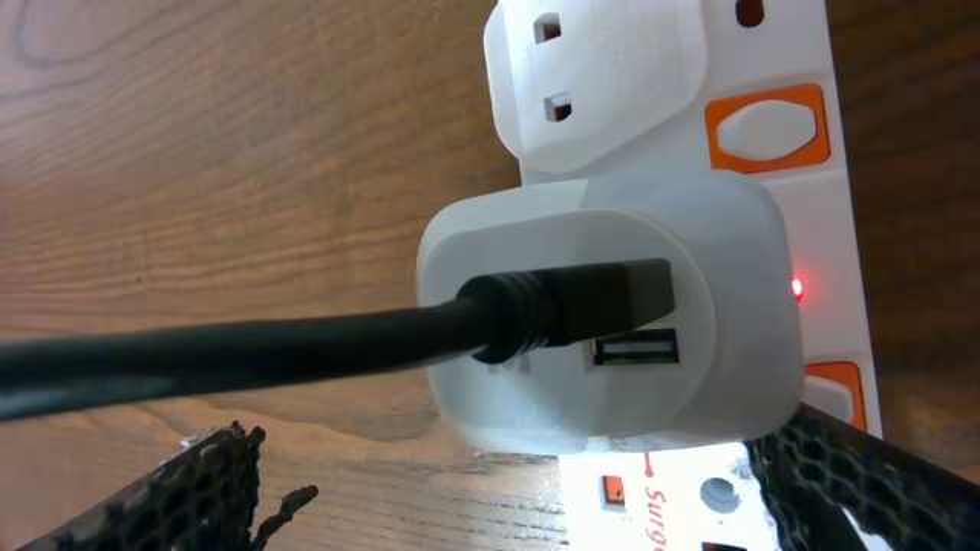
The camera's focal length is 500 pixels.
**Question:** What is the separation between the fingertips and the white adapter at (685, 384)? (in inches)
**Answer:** 1.6 inches

